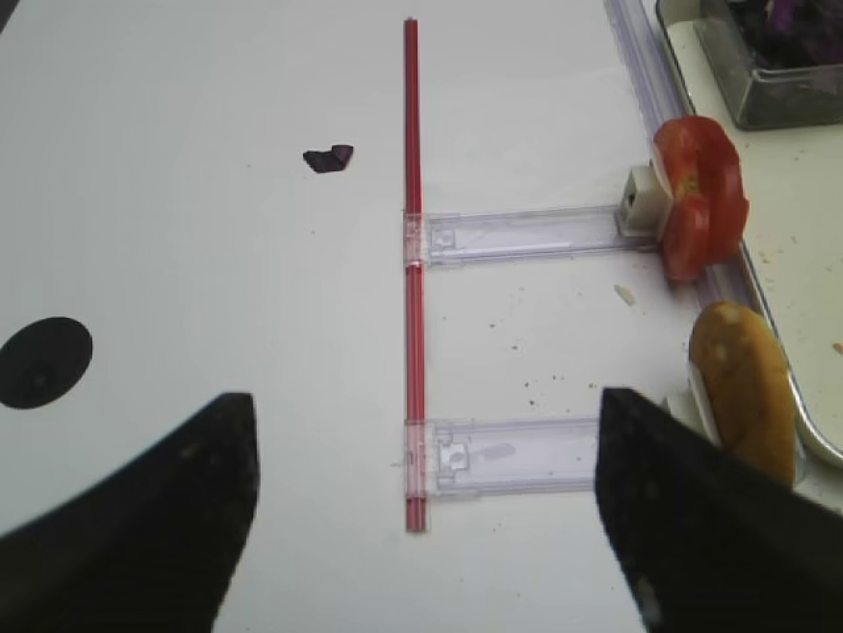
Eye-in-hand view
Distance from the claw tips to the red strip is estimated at 20.2cm.
